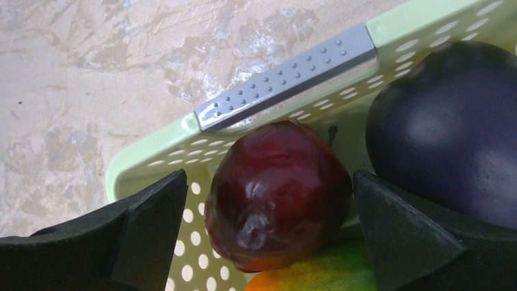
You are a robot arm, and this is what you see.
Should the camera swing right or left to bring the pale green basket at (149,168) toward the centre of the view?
left
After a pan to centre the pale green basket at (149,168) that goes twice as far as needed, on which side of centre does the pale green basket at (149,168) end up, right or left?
right
